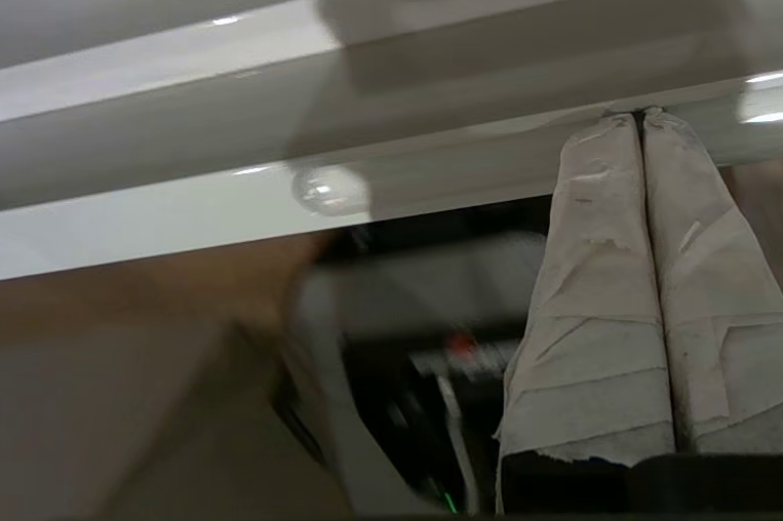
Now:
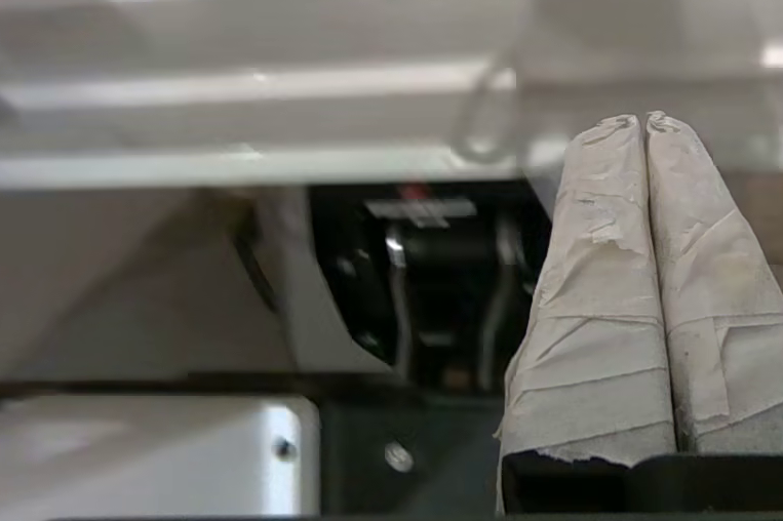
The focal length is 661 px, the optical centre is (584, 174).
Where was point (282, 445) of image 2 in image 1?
out of view
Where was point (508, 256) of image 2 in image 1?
hidden
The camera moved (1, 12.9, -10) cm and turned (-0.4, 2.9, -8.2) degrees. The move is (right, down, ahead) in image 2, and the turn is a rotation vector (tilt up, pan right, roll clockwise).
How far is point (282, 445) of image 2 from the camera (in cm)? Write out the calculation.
In image 1: out of view, so can't triangulate
Estimated depth ≈ 35.3 cm
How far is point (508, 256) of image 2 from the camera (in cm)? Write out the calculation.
In image 1: hidden, so can't triangulate
Estimated depth ≈ 80.0 cm
